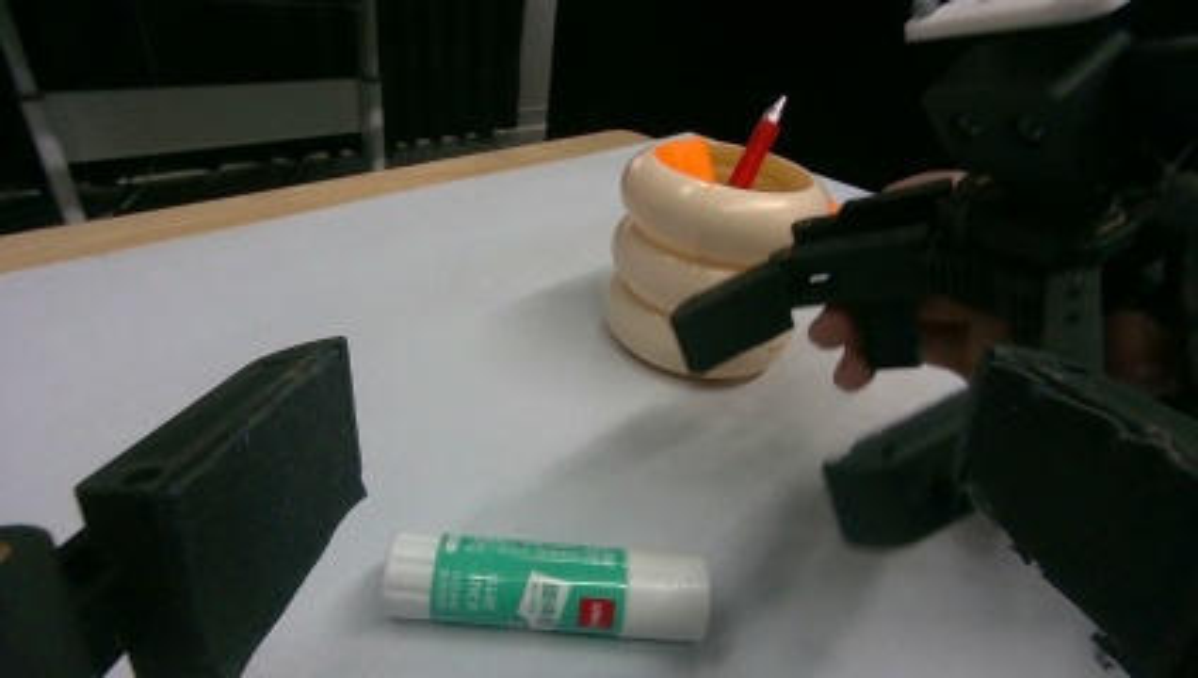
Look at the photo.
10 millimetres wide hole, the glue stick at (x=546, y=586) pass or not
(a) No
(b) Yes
a
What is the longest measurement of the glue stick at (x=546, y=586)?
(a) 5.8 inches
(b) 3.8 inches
b
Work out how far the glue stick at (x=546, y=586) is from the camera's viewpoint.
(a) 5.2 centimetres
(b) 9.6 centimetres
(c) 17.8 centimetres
c
